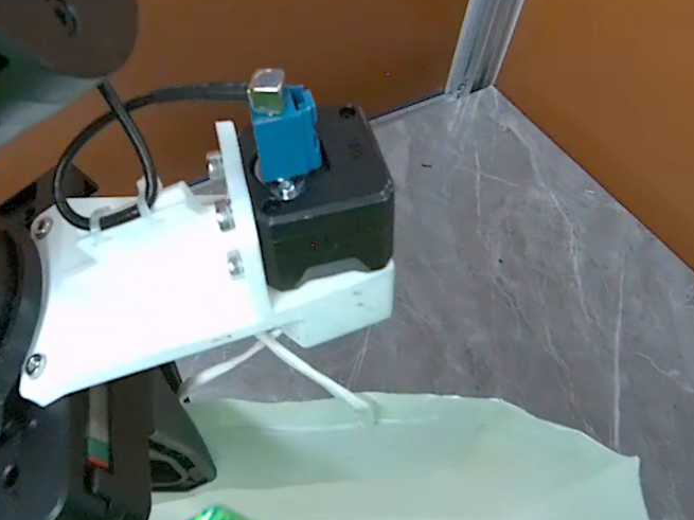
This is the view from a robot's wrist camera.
I need to know: is the surface at (305, 297) nearer the camera than the surface at (508, 321) is? True or false?
=> true
Let me know how far beyond the surface at (81, 270) the surface at (609, 208) sits along the viewing direction. Roughly is fine.
=> 0.62 m
What is the true 3D distance from the surface at (599, 89) to the surface at (348, 233)? Roughly is fine.
=> 0.70 m
Along the viewing direction, how far away is the surface at (546, 28)? Roughly is fine.
=> 0.81 m
I need to know which is nearer the camera, the surface at (599, 89) or the surface at (348, 233).
=> the surface at (348, 233)
Quick check: how far is the surface at (609, 208) from the surface at (508, 321)? Roughly is fine.
=> 0.19 m
